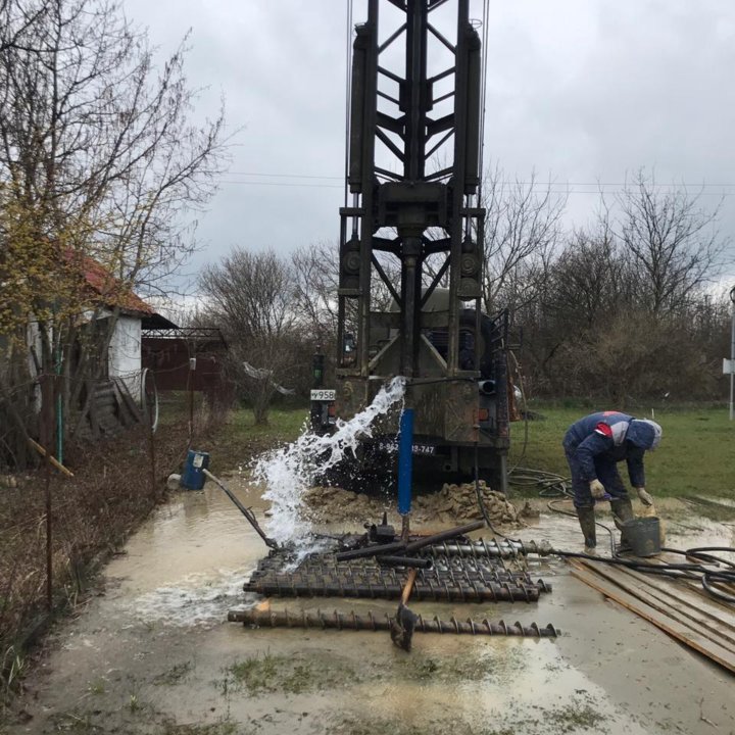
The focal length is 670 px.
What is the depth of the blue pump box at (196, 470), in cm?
614.5
